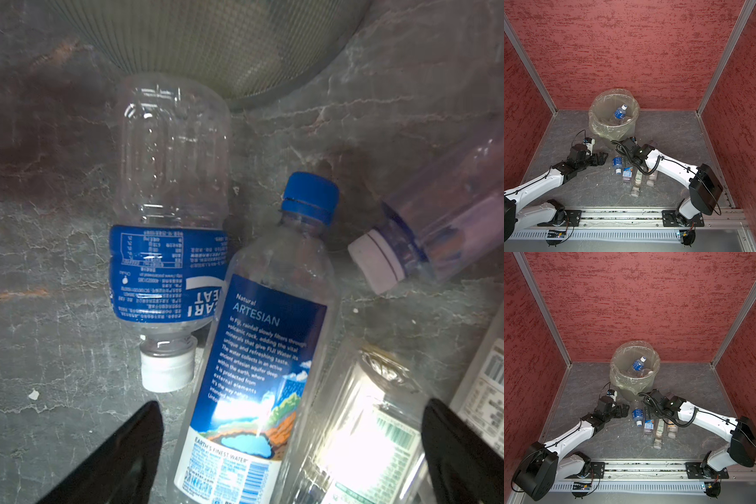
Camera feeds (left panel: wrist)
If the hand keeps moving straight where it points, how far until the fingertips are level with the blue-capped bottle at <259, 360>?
Estimated 4.0 cm.

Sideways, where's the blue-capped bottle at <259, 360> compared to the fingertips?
Roughly 1.2 cm to the left for the blue-capped bottle at <259, 360>.

